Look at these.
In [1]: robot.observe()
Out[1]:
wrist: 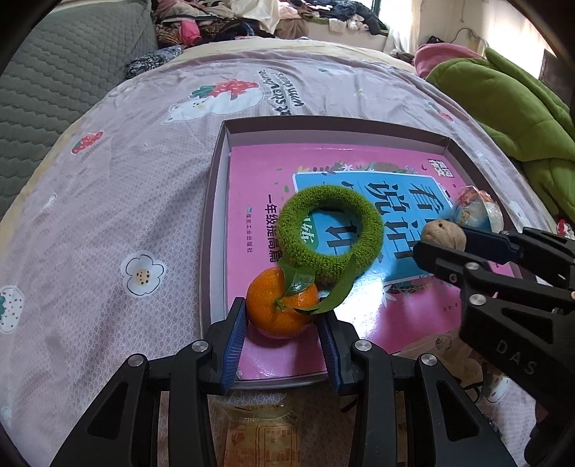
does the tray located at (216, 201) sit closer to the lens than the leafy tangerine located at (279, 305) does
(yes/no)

no

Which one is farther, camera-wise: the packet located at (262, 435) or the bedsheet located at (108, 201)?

the bedsheet

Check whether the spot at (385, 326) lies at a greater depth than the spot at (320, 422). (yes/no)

yes

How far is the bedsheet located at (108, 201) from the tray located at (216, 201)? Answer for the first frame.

0.128 m

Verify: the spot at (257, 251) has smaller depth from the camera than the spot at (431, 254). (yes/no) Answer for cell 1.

no

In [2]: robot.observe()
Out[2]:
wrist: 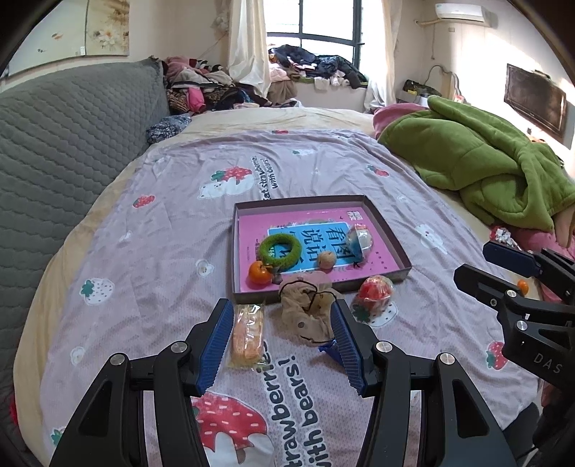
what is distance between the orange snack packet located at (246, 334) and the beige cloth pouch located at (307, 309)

0.091 m

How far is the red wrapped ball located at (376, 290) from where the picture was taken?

0.280 m

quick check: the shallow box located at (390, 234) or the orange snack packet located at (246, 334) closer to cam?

the orange snack packet

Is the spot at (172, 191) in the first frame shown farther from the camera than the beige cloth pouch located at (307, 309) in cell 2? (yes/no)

no

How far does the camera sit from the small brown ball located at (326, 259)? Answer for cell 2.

0.355 m

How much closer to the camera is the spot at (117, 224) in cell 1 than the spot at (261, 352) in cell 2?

0.104 m

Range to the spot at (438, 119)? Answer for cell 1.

0.304 m

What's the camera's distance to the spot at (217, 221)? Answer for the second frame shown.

0.458 m

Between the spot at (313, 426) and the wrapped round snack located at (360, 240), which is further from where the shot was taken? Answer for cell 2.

the wrapped round snack located at (360, 240)

